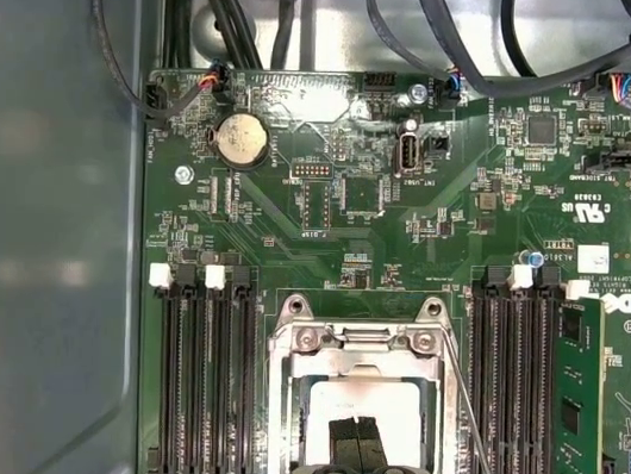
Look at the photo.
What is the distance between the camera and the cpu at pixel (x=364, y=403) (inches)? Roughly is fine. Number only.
7
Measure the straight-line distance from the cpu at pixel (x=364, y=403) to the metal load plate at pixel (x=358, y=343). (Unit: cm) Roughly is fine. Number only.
2
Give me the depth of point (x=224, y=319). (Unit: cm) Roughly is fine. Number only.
19
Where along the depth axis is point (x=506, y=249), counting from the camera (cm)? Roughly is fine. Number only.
19
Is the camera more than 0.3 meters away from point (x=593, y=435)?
no
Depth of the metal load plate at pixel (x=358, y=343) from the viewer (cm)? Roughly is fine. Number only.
18
